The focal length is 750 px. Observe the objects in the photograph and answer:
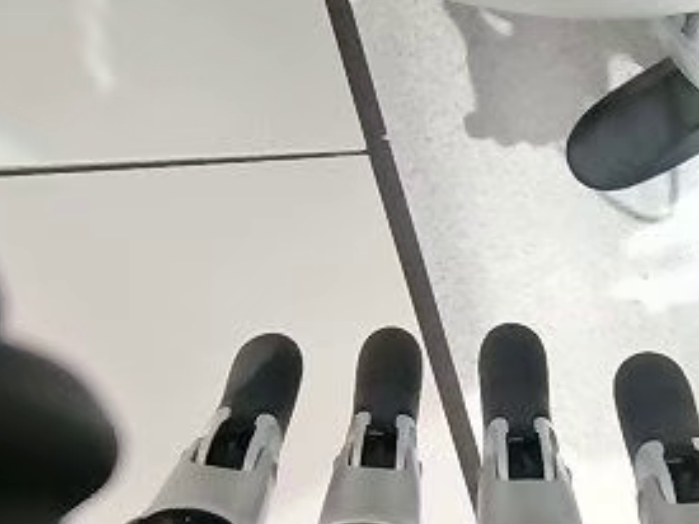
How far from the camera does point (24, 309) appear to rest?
25.5 cm

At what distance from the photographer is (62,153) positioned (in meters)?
0.290

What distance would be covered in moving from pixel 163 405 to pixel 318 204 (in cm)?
17.6

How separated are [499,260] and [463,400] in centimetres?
10.7

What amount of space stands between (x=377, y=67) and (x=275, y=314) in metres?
0.257

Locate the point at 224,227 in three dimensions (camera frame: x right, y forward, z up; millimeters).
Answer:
(-58, 358, 15)

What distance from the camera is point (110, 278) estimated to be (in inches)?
11.46

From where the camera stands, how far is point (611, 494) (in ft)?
1.771

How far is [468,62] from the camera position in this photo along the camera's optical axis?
0.547m

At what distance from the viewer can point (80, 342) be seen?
269 millimetres

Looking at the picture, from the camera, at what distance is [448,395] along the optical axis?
0.526 m

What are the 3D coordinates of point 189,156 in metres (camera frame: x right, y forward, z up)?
(-0.071, 0.351, 0.046)

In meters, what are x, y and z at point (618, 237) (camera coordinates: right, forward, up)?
(0.189, 0.531, 0.017)

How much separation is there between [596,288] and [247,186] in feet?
0.924

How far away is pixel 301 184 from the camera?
1.401 feet

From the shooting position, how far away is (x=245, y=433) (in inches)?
4.41

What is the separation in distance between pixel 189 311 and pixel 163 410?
0.047 meters

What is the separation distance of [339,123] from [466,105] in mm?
114
